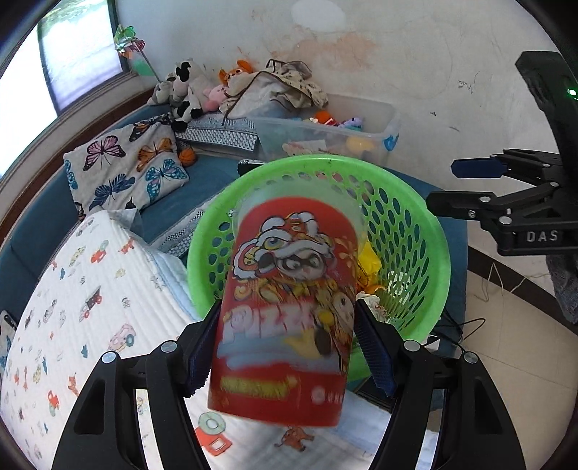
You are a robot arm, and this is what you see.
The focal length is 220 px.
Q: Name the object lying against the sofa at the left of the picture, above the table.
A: It is a cushion with butterflies on it.
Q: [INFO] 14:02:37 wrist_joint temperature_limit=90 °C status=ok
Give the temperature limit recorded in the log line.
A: The temperature limit is 90 °C.
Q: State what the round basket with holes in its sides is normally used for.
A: It is normally used for holding and carrying things.
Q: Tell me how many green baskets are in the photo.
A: There is one green basket.
Q: How far away from the viewer does the surface at x=180, y=170 sit?
A: 33.7 inches
Q: How far does the red pizza cup seen at x=289, y=311 sit from the surface at x=290, y=274?
A: 0.6 inches
